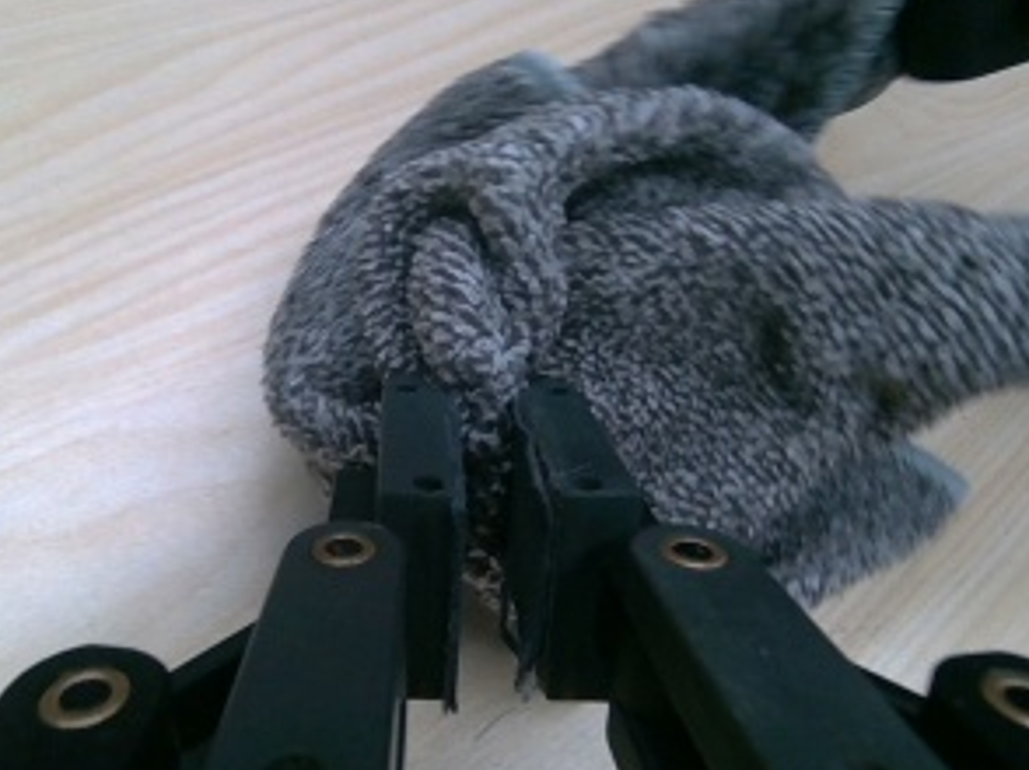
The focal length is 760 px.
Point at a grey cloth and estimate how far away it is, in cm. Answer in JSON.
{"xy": [596, 232], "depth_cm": 10.0}
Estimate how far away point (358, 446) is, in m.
0.10
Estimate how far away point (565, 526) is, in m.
0.08
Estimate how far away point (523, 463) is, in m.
0.09
